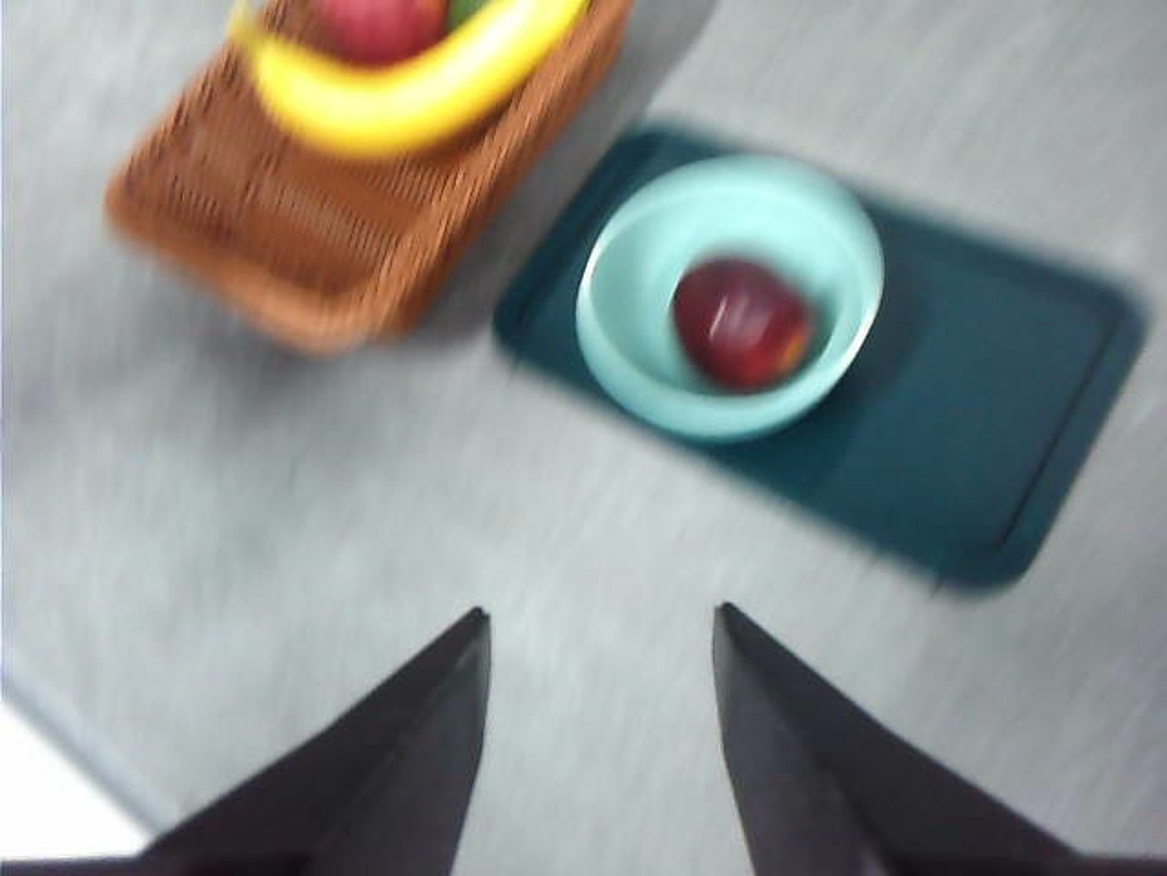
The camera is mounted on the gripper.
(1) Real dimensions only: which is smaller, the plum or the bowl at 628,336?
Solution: plum
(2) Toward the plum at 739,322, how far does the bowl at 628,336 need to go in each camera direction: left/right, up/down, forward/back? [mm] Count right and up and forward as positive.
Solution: 45, 3, -27
